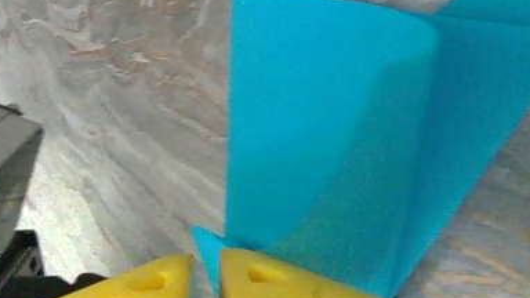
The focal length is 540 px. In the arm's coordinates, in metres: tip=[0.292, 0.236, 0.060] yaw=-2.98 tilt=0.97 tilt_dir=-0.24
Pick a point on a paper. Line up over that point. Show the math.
Paper: at (325, 115)
Where the gripper would land: (365, 217)
Gap right in the picture ≈ -0.012 m
Gap up in the picture ≈ 0.021 m
Picture right, in the arm's axes = (cos(yaw), sin(yaw)) = (cos(-2.98), sin(-2.98)) = (-0.987, -0.161)
Picture up, in the arm's axes = (-sin(yaw), cos(yaw)) = (0.161, -0.987)
Move = gap right × picture right + gap up × picture up = -0.012 × (-0.987, -0.161) + 0.021 × (0.161, -0.987) = (0.015, -0.019) m
Goal = tip + move = (0.292, 0.236) + (0.015, -0.019) = (0.307, 0.217) m
Length of the move = √(0.015² + (-0.019)²) = 0.024 m
Lined up already (within 0.02 m)? 0.024 ≥ 0.02, so no
